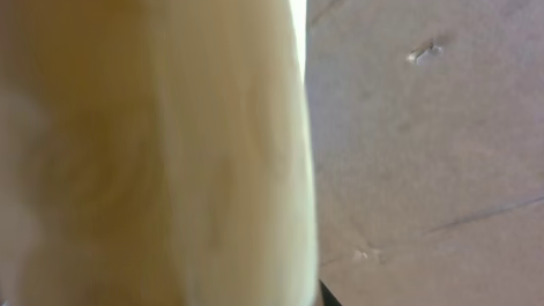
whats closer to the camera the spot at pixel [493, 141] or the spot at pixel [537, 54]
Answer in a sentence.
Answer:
Depth-wise, of the spot at pixel [493, 141] and the spot at pixel [537, 54], the nearer is the spot at pixel [537, 54].
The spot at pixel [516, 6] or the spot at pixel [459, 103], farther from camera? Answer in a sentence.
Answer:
Between the spot at pixel [516, 6] and the spot at pixel [459, 103], the object deeper in the scene is the spot at pixel [459, 103].
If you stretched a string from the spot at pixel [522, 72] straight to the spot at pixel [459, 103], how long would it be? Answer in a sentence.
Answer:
A straight line from the spot at pixel [522, 72] to the spot at pixel [459, 103] would be 1 inch long.
